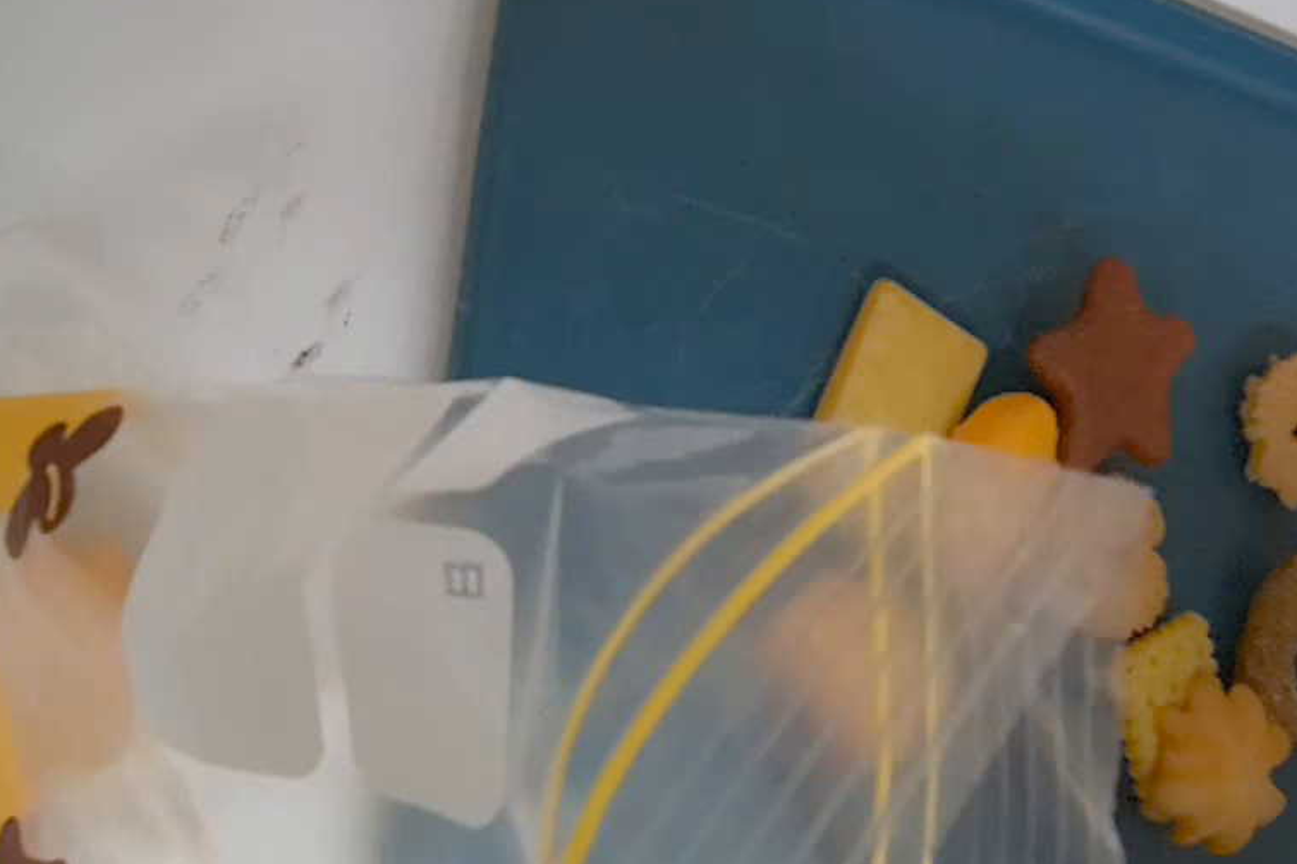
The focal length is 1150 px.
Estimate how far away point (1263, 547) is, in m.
0.327
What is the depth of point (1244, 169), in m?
0.327
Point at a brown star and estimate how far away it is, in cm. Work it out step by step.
Pixel: (1110, 359)
Edges: (1084, 469), (1130, 267)
Size in pixels = √((1130 − 1084)² + (469 − 267)²) = 207 px
Actual size ≈ 4.9 cm
Distance = focal length × actual size / size in pixels = 1150 × 4.9 / 207 = 27.2 cm
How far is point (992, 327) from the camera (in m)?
0.296
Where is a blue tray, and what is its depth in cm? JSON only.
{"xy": [813, 86], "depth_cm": 28.0}
